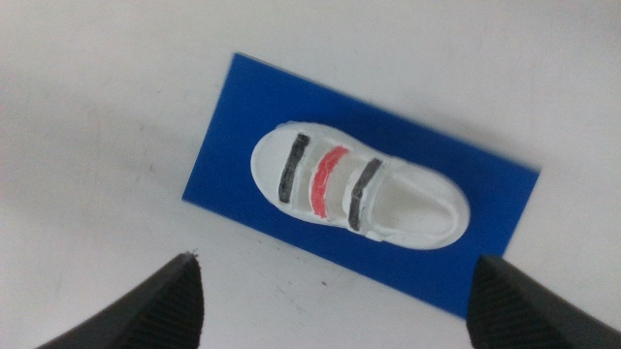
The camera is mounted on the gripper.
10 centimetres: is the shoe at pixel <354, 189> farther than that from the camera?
Yes
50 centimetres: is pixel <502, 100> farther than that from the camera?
No
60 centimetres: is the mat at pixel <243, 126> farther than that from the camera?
No
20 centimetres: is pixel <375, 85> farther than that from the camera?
Yes
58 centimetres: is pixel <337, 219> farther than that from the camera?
No
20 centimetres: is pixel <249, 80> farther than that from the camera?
Yes
